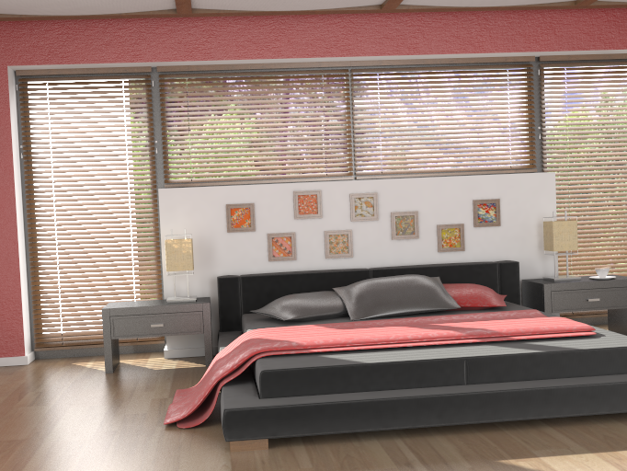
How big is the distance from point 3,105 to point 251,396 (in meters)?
3.26

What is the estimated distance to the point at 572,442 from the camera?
11.0 ft

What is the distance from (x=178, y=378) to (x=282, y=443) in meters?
1.67

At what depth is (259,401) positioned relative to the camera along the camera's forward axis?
347 cm

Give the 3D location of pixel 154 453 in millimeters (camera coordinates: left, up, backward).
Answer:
(668, -920, -3403)

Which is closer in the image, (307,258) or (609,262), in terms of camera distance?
(307,258)

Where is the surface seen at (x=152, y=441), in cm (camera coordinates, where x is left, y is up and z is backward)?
(72, -92, -360)

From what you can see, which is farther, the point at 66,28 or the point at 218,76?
the point at 218,76

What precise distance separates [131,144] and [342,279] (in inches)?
72.0

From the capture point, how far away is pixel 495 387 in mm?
3553

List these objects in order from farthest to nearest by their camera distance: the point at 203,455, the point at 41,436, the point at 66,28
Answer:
the point at 66,28, the point at 41,436, the point at 203,455

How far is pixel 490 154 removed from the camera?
630cm

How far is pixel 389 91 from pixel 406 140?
0.40 metres

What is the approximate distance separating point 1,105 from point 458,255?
3422 millimetres

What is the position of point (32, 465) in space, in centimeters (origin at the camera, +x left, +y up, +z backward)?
(115, -94, -330)

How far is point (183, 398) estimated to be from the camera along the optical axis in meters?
4.33

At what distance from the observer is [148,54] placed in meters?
5.78

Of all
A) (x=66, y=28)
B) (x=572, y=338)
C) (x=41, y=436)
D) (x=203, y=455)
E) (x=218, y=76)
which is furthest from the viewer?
(x=218, y=76)

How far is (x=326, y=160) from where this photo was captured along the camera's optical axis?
20.1 ft

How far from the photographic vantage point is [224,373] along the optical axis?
3846mm

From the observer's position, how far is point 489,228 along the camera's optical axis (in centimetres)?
602

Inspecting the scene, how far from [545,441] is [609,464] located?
1.17ft
